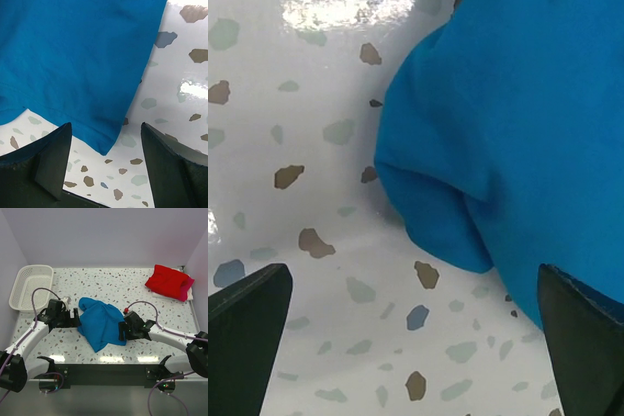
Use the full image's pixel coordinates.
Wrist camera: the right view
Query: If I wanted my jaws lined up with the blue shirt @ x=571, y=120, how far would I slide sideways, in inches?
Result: Something like 2.6 inches to the right.
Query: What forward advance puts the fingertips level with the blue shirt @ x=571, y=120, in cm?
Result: It's 6.3 centimeters.
